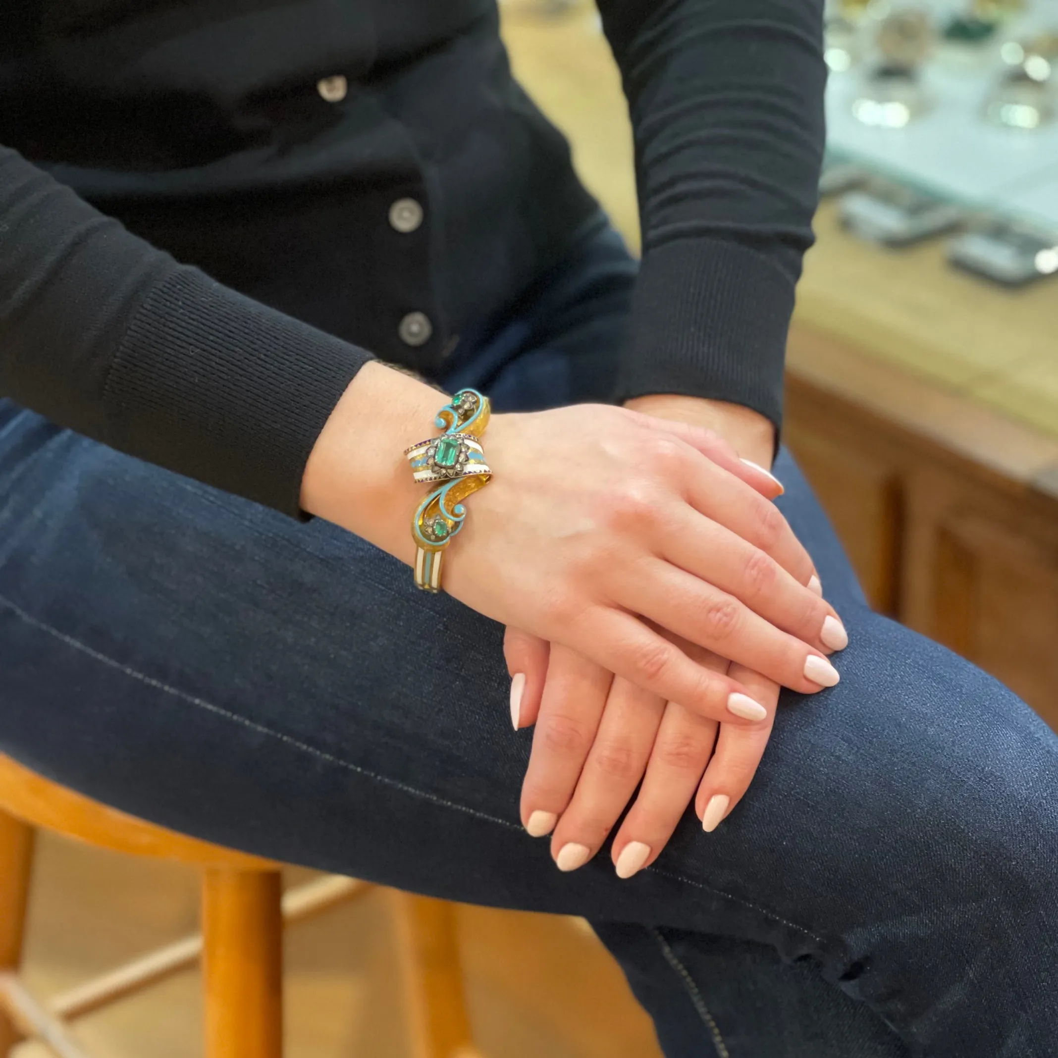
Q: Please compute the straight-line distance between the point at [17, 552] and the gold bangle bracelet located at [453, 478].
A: 6.3 inches
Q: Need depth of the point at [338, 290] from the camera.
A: 27.3 inches
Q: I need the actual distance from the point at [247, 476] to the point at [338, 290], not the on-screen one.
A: 4.7 inches
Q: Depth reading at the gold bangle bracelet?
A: 23.1 inches
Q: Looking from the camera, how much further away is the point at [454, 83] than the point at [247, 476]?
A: 4.6 inches
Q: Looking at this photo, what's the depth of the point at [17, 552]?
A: 25.4 inches
